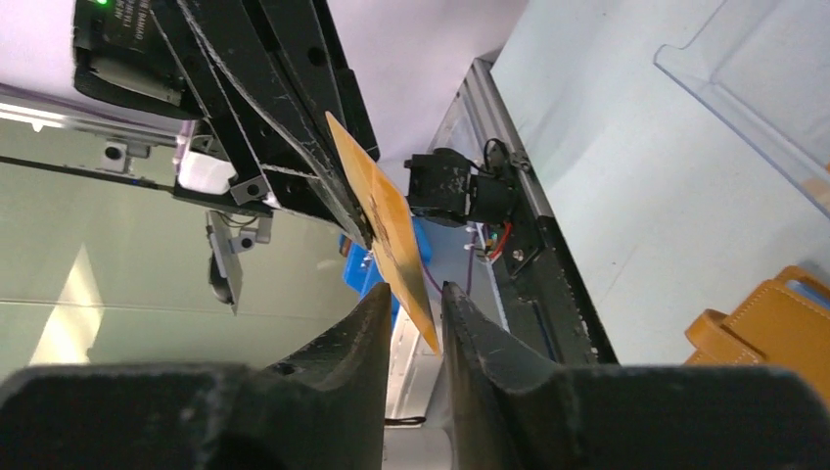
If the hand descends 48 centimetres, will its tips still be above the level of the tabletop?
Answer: No
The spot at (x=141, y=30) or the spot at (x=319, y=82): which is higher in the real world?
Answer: The spot at (x=141, y=30)
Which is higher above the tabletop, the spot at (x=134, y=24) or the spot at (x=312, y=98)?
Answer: The spot at (x=134, y=24)
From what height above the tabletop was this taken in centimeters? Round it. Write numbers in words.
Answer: Thirty-three centimetres
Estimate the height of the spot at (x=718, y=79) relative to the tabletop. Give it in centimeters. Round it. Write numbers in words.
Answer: Zero centimetres
